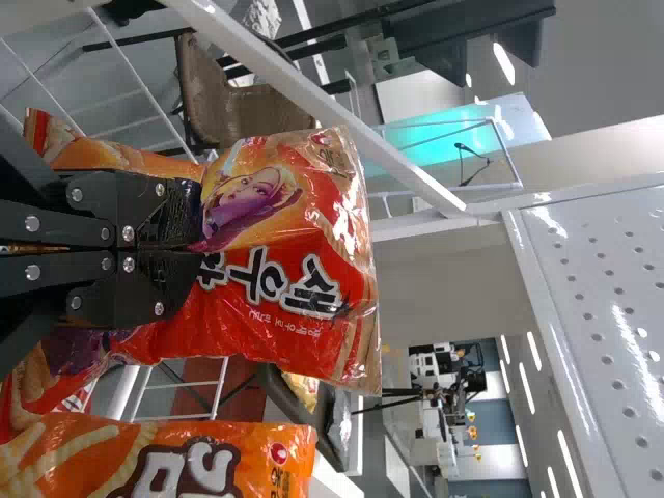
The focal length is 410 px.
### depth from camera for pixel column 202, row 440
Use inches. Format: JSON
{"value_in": 9.6}

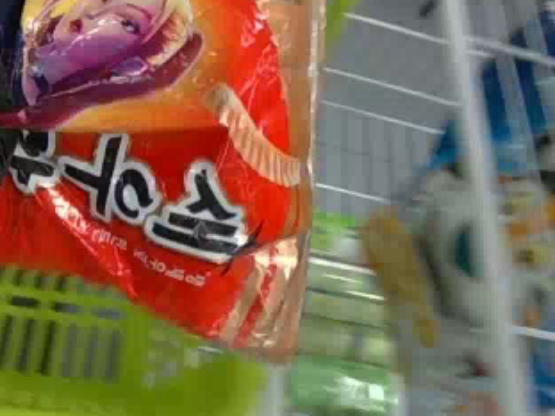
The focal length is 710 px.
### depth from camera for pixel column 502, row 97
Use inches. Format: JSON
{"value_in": 20.5}

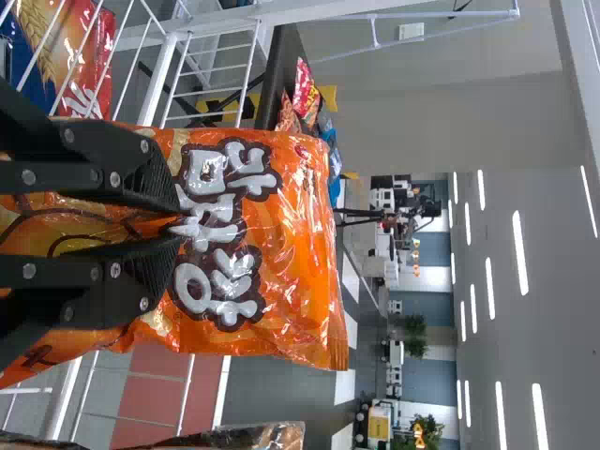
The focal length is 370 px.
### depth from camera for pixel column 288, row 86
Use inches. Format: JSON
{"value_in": 46.9}

